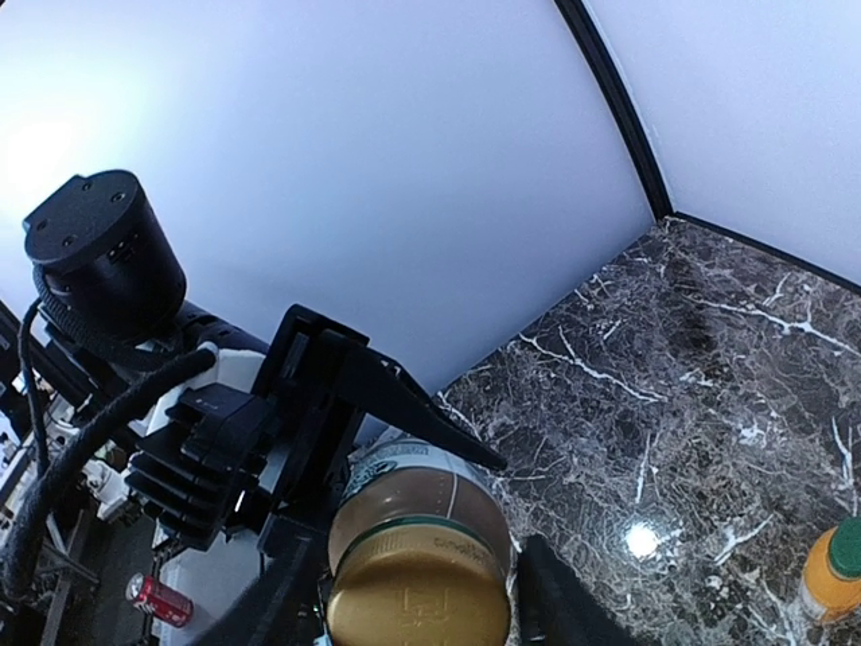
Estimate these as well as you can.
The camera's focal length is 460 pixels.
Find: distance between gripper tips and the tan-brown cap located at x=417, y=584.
11 millimetres
